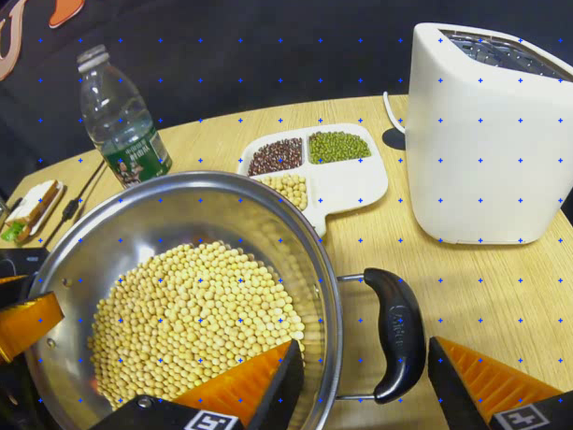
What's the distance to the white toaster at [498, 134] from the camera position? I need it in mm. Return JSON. {"estimate_mm": 127}
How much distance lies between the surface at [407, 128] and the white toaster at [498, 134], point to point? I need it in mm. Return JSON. {"estimate_mm": 185}
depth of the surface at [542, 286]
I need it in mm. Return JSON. {"estimate_mm": 158}
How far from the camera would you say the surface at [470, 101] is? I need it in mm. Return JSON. {"estimate_mm": 123}
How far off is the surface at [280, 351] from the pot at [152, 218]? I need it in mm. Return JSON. {"estimate_mm": 181}
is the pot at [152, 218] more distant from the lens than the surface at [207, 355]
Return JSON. {"estimate": true}
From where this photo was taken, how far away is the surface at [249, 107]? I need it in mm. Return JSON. {"estimate_mm": 562}
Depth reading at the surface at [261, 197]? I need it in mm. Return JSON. {"estimate_mm": 198}
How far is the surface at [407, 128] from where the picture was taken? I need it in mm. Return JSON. {"estimate_mm": 301}
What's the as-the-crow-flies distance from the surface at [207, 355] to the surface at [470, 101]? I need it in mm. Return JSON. {"estimate_mm": 242}
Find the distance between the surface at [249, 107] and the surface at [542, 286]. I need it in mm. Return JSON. {"estimate_mm": 574}
